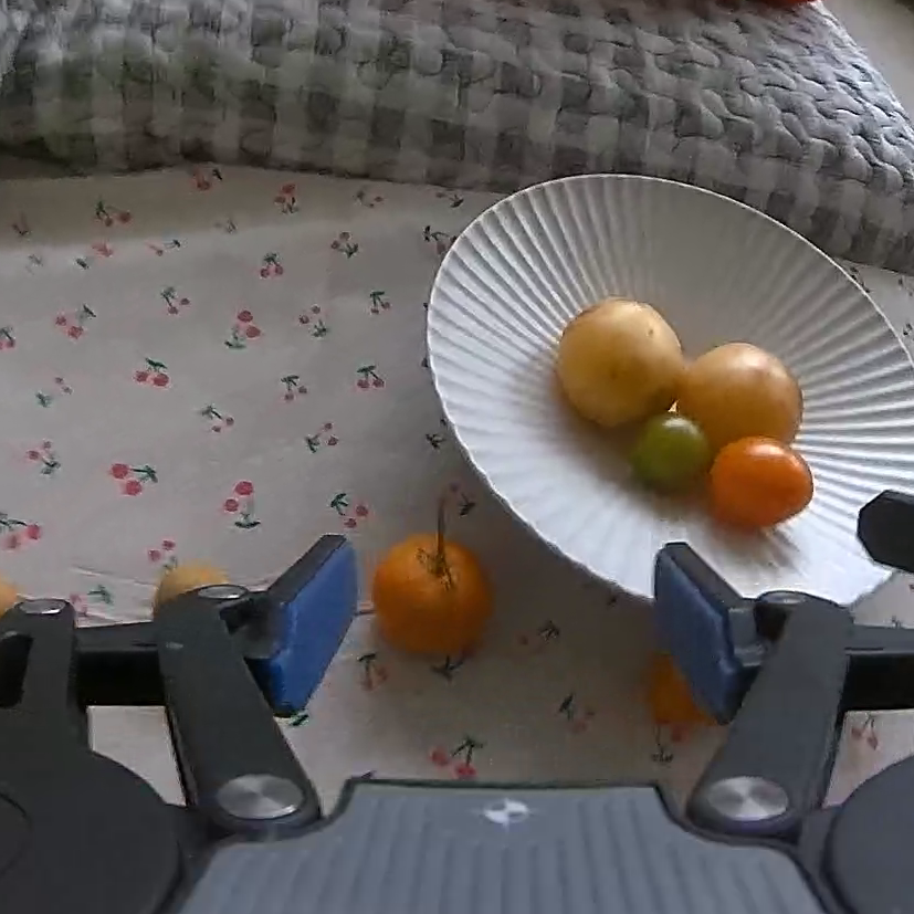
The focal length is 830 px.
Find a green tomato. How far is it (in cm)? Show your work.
Position in the image: (673, 452)
Edge pixels: (655, 487), (689, 420)
Size in the image = √((689 - 655)² + (487 - 420)²) = 75 px
Real size ≈ 2.7 cm
Depth = focal length · real size / size in the image = 830 · 2.7 / 75 = 29.9 cm
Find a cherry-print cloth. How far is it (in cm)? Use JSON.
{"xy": [121, 377], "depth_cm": 29.4}
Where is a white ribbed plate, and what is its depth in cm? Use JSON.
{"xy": [728, 273], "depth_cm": 36.9}
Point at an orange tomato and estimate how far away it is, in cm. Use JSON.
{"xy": [759, 482], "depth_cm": 27.7}
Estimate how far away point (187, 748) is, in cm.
6.7
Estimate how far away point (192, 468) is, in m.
0.28
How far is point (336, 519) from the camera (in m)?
0.28
